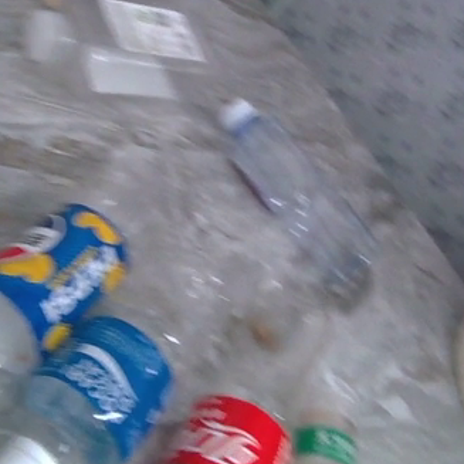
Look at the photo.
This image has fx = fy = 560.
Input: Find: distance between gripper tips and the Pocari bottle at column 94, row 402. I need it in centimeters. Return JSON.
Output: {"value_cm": 19}
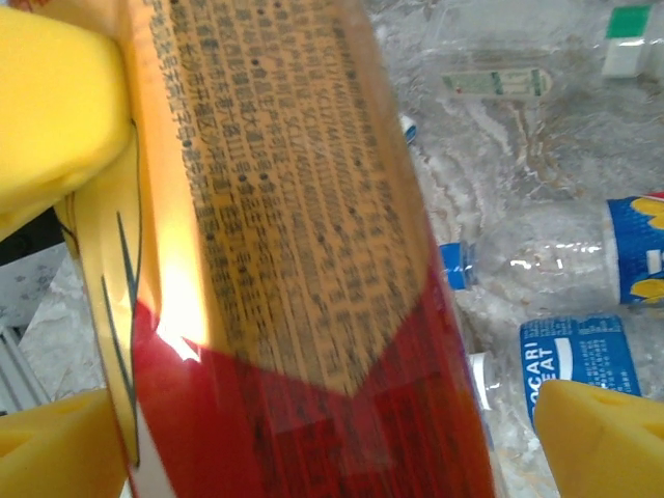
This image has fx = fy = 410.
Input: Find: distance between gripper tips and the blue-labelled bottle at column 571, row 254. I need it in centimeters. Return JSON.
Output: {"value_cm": 22}
